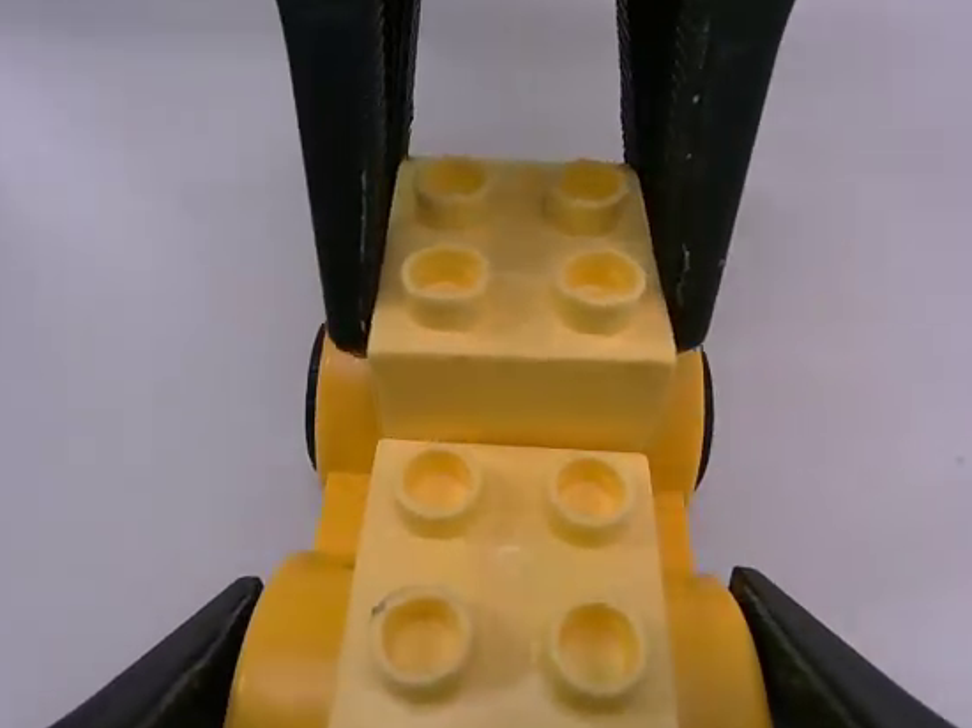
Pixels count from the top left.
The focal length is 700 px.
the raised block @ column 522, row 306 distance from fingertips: 4 centimetres
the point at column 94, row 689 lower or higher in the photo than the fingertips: lower
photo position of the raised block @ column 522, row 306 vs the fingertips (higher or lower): higher
